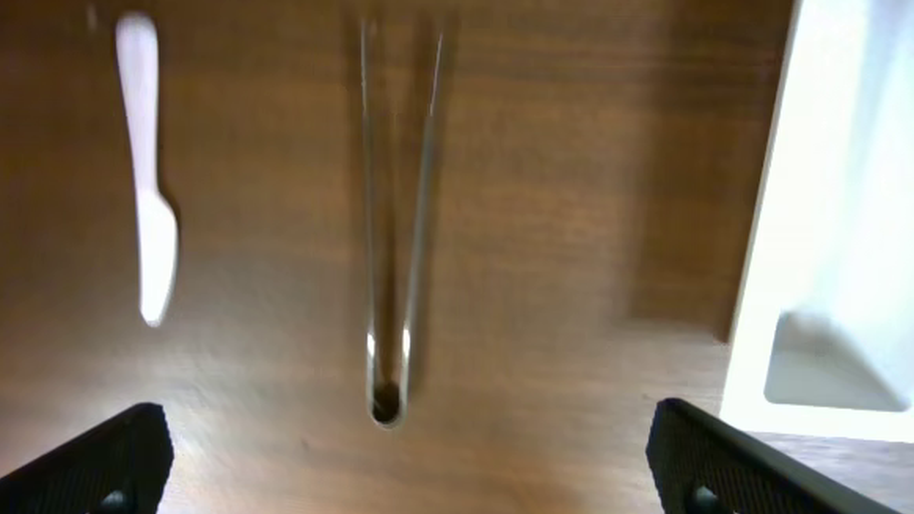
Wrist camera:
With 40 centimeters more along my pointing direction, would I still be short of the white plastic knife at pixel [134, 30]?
No.
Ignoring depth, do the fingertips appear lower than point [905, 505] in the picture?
No.
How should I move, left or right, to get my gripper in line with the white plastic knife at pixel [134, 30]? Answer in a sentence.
The white plastic knife at pixel [134, 30] is positioned to the gripper's left.
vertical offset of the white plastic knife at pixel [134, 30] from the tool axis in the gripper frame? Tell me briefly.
Move the gripper 5.8 centimeters up.
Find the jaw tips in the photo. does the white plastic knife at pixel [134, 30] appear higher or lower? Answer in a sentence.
The white plastic knife at pixel [134, 30] is higher in the photo.
